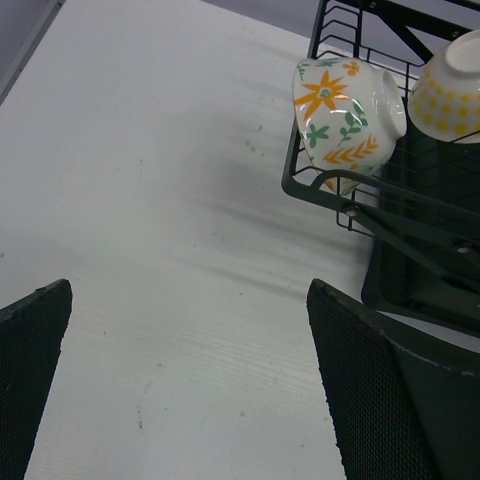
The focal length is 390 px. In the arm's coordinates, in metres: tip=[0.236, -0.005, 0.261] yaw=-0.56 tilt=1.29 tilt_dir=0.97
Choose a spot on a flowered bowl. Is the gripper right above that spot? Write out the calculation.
Flowered bowl: at (347, 102)
Where the gripper would land: (150, 382)
Gap right in the image ≈ 0.119 m
Gap up in the image ≈ 0.170 m
Image right, in the arm's axes = (cos(yaw), sin(yaw)) = (cos(-0.56), sin(-0.56)) = (0.847, -0.531)
Image up, in the arm's axes = (-sin(yaw), cos(yaw)) = (0.531, 0.847)
Move = gap right · image right + gap up · image up = 0.119 · (0.847, -0.531) + 0.170 · (0.531, 0.847) = (0.191, 0.081) m
Goal = tip + move = (0.236, -0.005) + (0.191, 0.081) = (0.427, 0.076) m
Length of the move = √(0.191² + 0.081²) = 0.207 m
Lined up (within 0.02 m)? 0.207 ≥ 0.02, so no
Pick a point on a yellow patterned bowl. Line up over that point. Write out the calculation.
Yellow patterned bowl: at (465, 94)
Where the gripper would land: (150, 382)
Gap right in the image ≈ 0.257 m
Gap up in the image ≈ 0.228 m
Image right, in the arm's axes = (cos(yaw), sin(yaw)) = (cos(-0.56), sin(-0.56)) = (0.847, -0.531)
Image up, in the arm's axes = (-sin(yaw), cos(yaw)) = (0.531, 0.847)
Move = gap right · image right + gap up · image up = 0.257 · (0.847, -0.531) + 0.228 · (0.531, 0.847) = (0.339, 0.057) m
Goal = tip + move = (0.236, -0.005) + (0.339, 0.057) = (0.575, 0.052) m
Length of the move = √(0.339² + 0.057²) = 0.344 m
Lined up before moving (within 0.02 m)? 0.344 ≥ 0.02, so no
